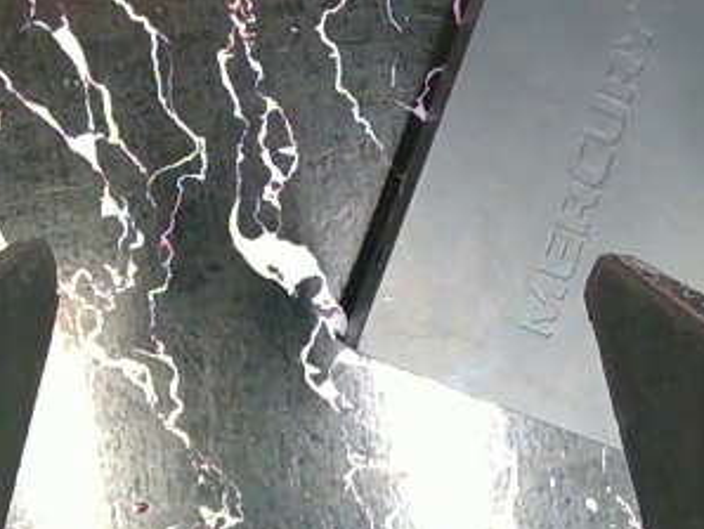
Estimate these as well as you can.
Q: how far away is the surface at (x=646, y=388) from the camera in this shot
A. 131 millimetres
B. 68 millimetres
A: A. 131 millimetres
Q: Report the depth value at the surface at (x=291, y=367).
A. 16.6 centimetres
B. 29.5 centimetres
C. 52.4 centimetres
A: B. 29.5 centimetres
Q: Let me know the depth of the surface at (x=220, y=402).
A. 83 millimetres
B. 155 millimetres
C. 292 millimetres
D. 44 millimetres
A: C. 292 millimetres
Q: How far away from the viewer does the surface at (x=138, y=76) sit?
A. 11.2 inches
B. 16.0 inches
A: A. 11.2 inches
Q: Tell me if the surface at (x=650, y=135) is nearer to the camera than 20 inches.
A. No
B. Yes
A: B. Yes
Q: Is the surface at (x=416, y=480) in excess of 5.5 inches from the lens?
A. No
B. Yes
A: B. Yes
